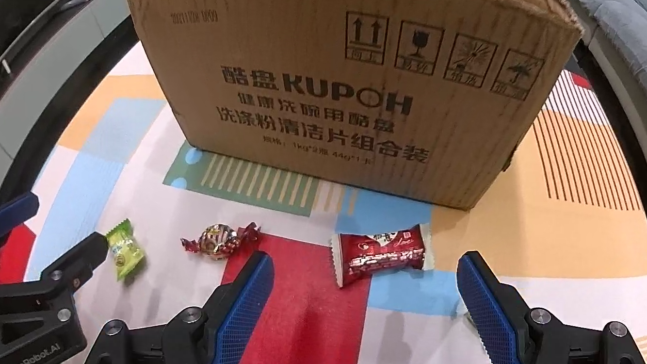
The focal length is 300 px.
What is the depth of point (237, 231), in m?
0.193
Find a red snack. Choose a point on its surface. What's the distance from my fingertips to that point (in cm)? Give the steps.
Where the fingertips would meet: at (368, 254), depth ~ 12.9 cm
Red snack: at (382, 251), depth ~ 17.3 cm
Ahead = object depth - fingertip depth = 17.3 - 12.9 = 4.4 cm
Right of the fingertips ~ 0.9 cm
Down from the fingertips ~ 1.1 cm
Distance = sqrt(ahead**2 + right**2 + down**2) = sqrt(4.4**2 + 0.9**2 + 1.1**2) = 4.6 cm
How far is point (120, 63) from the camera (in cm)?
31.1
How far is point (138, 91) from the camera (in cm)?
27.3
